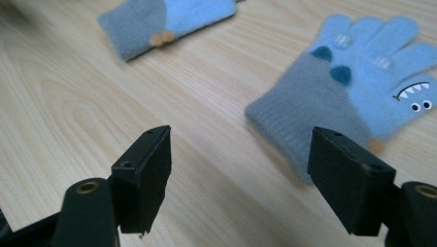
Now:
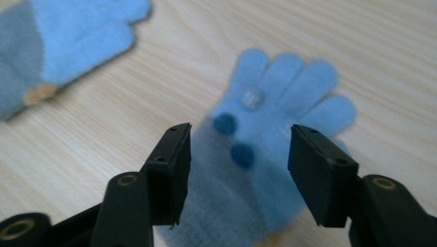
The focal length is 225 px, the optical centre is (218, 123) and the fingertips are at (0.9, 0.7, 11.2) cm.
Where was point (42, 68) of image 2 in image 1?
[166, 21]
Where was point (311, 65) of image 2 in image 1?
[393, 19]
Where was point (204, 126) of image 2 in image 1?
[302, 57]
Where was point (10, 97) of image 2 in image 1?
[140, 39]
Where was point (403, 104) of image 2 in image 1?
out of view
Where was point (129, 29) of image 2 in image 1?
[233, 2]
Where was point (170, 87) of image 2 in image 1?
[265, 41]
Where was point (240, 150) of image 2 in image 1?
[338, 71]
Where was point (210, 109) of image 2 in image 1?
[304, 50]
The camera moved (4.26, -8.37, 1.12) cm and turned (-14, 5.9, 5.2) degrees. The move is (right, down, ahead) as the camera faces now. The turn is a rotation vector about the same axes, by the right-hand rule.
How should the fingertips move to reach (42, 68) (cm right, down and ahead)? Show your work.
Match in image 1: (166, 21)
Lens distortion: small
Without the rotation = (166, 21) rotated by (14, -5.9, -5.2) degrees = (116, -53)
Disparity in y = -53 - 68 = -121 px
Pixels from centre = -53 - 123 = -176 px
Depth = (focal length · move down - pixels from centre · move ahead) / disparity = (225 · (-8.37) - (-176) · 1.12) / (-121) = (-1883.25 - (-197.12)) / (-121) = -1686.13 / (-121) = 13.9 cm
Right of the camera = (x - centre x) · depth / focal length = (42 - 218) · 13.9 / 225 = -10.9 cm
Down from the camera = (y - centre y) · depth / focal length = (68 - 123) · 13.9 / 225 = -3.4 cm
Offset = (right, down, depth) - fingertips = (-10.9, -3.4, 13.9) - (0.9, 0.7, 11.2) = (-11.8, -4.1, 2.7) cm
Between the fingers? no
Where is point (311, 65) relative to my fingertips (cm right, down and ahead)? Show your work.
Match in image 1: (393, 19)
Lens distortion: small
Without the rotation = (393, 19) rotated by (14, -5.9, -5.2) degrees = (370, -63)
Disparity in y = -63 - 65 = -128 px
Pixels from centre = -63 - 123 = -186 px
Depth = (focal length · move down - pixels from centre · move ahead) / disparity = (225 · (-8.37) - (-186) · 1.12) / (-128) = (-1883.25 - (-208.32)) / (-128) = -1674.93 / (-128) = 13.1 cm
Right of the camera = (x - centre x) · depth / focal length = (311 - 218) · 13.1 / 225 = 5.4 cm
Down from the camera = (y - centre y) · depth / focal length = (65 - 123) · 13.1 / 225 = -3.4 cm
Offset = (right, down, depth) - fingertips = (5.4, -3.4, 13.1) - (0.9, 0.7, 11.2) = (4.5, -4.1, 1.9) cm
Between the fingers? no
